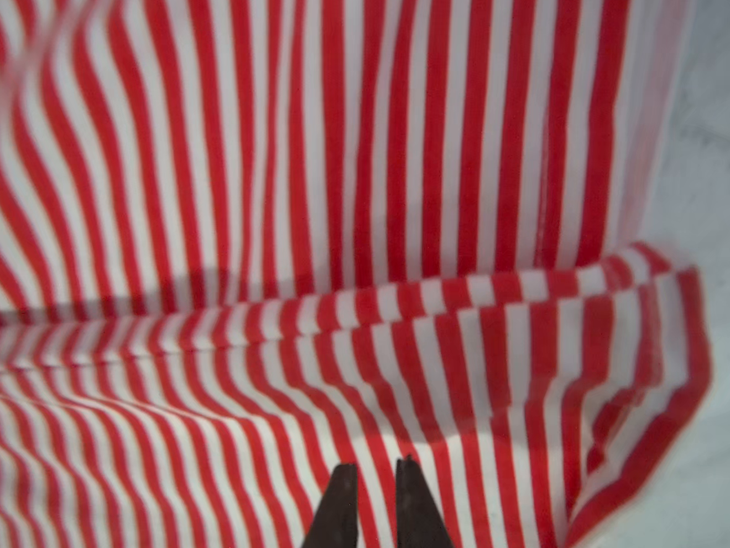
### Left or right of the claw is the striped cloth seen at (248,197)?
left

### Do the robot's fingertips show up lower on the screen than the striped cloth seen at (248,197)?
yes

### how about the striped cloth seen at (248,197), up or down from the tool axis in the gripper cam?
up

